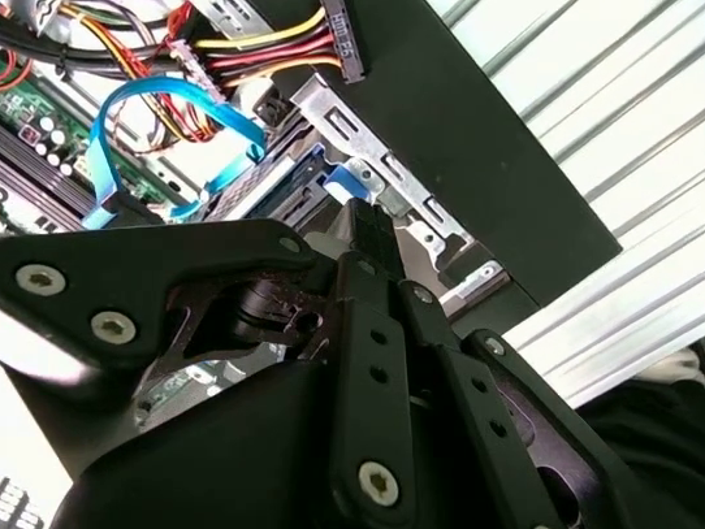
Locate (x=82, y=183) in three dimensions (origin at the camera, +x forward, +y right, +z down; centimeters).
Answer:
(32.6, -17.6, -5.3)

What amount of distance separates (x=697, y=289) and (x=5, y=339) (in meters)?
0.463

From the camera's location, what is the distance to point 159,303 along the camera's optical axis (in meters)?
0.078

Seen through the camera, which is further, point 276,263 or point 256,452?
point 276,263

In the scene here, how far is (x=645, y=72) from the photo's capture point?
0.327 m

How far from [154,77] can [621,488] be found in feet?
0.622

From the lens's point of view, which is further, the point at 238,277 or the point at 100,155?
the point at 100,155

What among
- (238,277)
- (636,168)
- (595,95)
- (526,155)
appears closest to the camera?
(238,277)

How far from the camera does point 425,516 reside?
0.071m

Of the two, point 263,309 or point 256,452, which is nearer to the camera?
point 256,452

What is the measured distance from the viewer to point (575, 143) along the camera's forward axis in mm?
349

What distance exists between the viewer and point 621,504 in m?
0.088

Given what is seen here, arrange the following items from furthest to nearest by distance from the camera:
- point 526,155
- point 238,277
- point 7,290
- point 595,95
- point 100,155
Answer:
point 595,95
point 526,155
point 100,155
point 238,277
point 7,290

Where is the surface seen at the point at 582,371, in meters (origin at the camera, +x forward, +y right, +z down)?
(0.448, 0.196, 0.092)

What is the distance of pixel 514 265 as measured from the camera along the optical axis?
0.190m

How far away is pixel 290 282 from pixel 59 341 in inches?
2.09

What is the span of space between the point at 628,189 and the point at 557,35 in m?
0.122

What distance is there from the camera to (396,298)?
12.8cm

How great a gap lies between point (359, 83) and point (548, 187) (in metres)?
0.072

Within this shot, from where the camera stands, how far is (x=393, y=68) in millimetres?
154

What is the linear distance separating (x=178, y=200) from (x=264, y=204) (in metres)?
0.167

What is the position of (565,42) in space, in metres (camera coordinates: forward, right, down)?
(0.316, 0.128, -0.135)

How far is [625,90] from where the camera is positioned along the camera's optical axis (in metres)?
0.332
